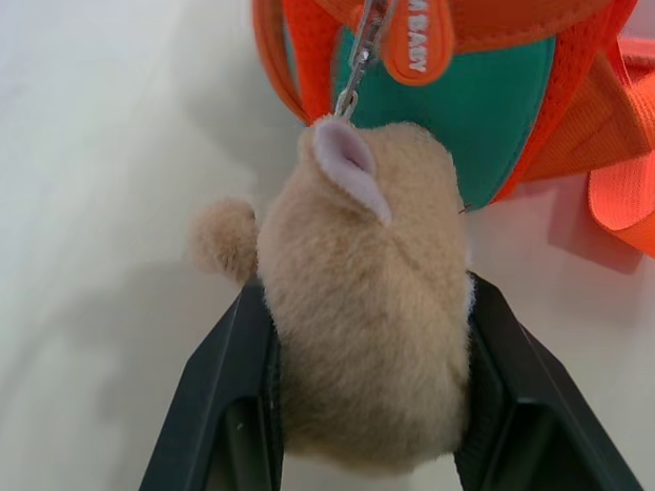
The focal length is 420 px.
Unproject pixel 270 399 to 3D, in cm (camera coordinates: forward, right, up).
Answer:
(5.9, -0.8, -2.2)

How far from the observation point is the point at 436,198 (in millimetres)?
77

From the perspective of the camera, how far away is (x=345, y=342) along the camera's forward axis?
63 millimetres

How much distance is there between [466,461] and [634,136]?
10.2 centimetres

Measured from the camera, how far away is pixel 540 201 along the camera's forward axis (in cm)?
16.0

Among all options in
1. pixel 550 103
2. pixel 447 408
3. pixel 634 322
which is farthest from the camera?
pixel 634 322

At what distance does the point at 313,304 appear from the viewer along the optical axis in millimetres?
65

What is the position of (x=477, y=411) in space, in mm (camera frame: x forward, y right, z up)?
(64, 23, -26)

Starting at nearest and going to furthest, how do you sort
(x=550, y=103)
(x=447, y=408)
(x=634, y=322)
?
(x=447, y=408)
(x=550, y=103)
(x=634, y=322)

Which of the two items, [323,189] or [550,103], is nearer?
[323,189]

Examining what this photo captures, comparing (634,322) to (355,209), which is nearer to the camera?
(355,209)

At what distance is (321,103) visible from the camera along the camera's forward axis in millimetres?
119

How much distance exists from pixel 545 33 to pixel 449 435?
7.8 cm

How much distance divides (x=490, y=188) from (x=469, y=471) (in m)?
0.076

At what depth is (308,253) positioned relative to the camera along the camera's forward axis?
66mm

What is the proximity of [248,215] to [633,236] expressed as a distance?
124mm

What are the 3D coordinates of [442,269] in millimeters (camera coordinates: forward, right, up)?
(68, 19, -4)

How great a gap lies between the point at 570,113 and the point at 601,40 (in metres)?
0.021

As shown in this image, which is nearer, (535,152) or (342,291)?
(342,291)

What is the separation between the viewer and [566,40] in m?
0.086

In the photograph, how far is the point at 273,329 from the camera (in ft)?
0.220

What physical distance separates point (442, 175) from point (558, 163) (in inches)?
2.38

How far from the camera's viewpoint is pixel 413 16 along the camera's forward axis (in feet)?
0.245
